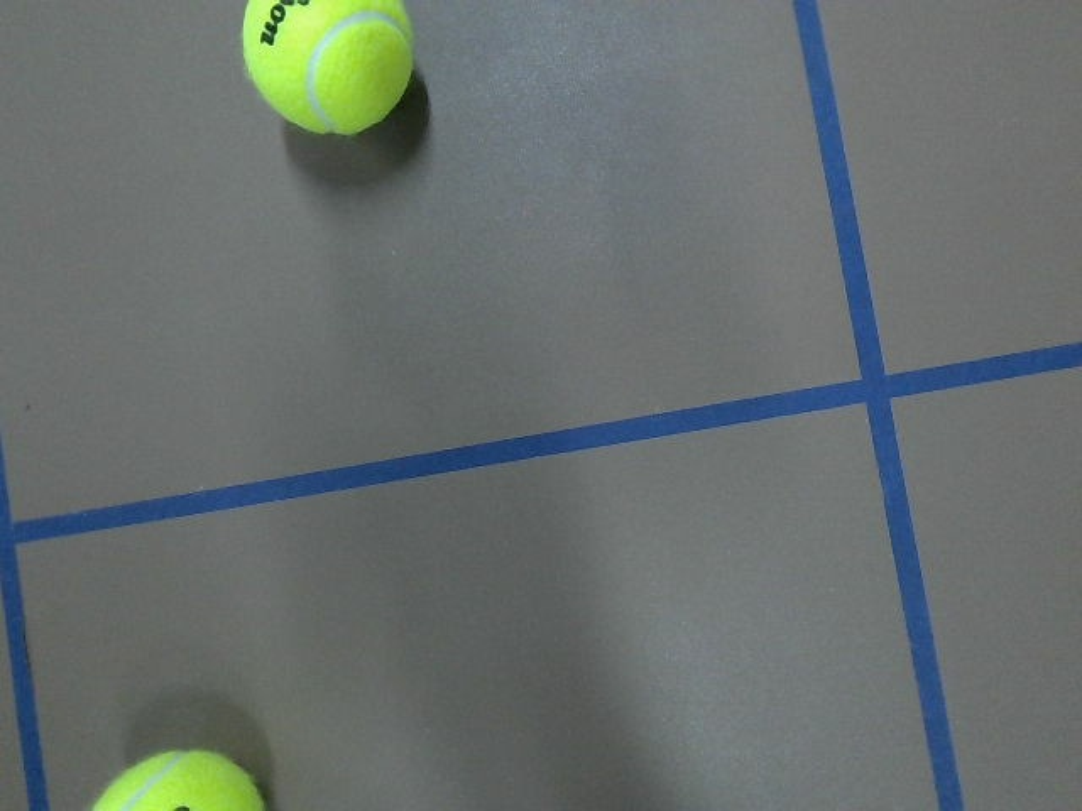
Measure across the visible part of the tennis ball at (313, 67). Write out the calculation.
Real size ≈ 6.5 cm
Endpoints: (247, 67), (411, 67)
Size in the image = 411 − 247 = 164 px
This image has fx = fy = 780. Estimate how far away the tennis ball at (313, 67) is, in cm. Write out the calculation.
Depth = focal length × real size / size in the image = 780 × 6.5 / 164 = 30.9 cm
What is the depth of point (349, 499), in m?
0.354
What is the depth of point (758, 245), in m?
0.342
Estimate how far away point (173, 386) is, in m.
0.363
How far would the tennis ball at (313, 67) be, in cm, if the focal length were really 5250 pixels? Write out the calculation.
Depth = focal length × real size / size in the image = 5250 × 6.5 / 164 = 208.1 cm
